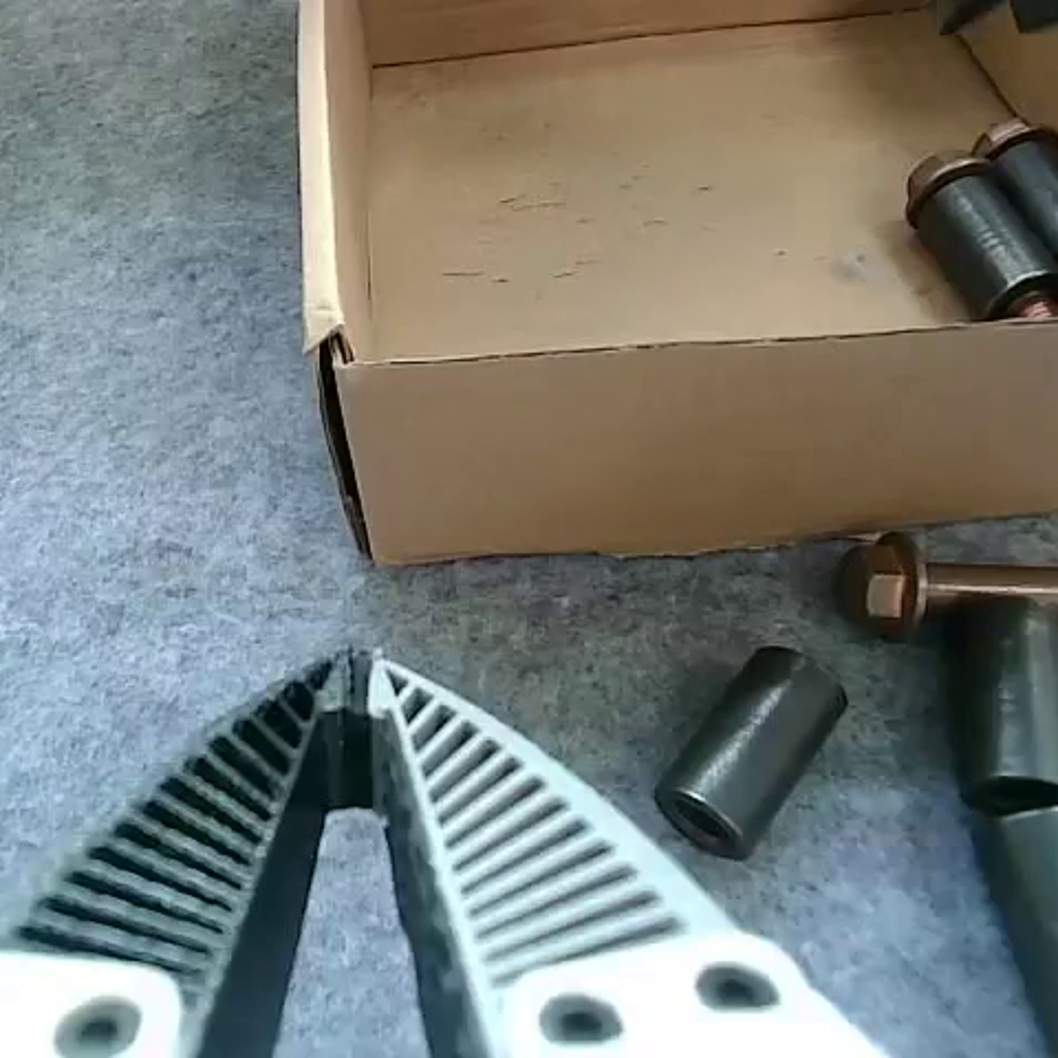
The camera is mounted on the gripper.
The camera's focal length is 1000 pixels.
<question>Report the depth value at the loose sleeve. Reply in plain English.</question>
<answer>Somewhere near 16.7 cm.</answer>
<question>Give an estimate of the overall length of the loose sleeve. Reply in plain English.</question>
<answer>close to 3.8 cm</answer>
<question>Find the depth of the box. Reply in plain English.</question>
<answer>I'd say 17.3 cm.</answer>
